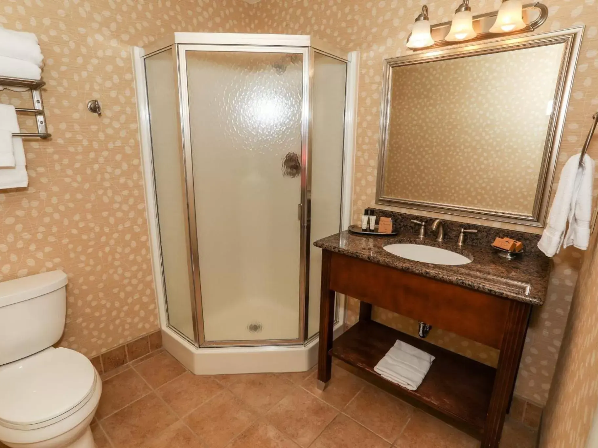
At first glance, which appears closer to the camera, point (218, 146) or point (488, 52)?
point (488, 52)

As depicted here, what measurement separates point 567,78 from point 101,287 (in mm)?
2521

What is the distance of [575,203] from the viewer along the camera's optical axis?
113 cm

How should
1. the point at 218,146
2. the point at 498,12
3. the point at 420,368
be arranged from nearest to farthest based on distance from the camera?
the point at 498,12
the point at 420,368
the point at 218,146

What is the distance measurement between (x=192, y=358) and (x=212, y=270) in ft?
1.78

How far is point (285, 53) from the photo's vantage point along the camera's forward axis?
1683 mm

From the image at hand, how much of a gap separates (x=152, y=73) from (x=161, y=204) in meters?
0.76

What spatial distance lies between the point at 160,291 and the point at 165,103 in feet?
3.97

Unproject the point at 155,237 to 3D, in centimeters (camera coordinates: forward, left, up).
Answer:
(208, 93, -9)

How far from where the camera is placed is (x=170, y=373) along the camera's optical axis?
2003mm

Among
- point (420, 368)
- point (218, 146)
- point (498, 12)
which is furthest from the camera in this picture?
point (218, 146)

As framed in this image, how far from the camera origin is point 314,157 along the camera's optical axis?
6.11 ft

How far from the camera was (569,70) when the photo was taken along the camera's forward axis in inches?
52.1

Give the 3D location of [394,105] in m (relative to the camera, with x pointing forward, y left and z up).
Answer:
(1.80, -0.53, 0.66)

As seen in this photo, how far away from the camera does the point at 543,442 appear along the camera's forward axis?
132 cm

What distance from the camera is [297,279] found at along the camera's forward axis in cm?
202

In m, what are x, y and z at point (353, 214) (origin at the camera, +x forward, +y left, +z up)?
(2.10, -0.35, 0.06)

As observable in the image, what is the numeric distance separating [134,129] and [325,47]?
1.18 meters

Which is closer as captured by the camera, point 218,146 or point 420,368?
point 420,368

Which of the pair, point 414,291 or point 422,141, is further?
point 422,141

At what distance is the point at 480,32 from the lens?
1.49 meters

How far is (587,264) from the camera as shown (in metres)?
1.21

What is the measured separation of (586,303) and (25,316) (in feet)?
7.22
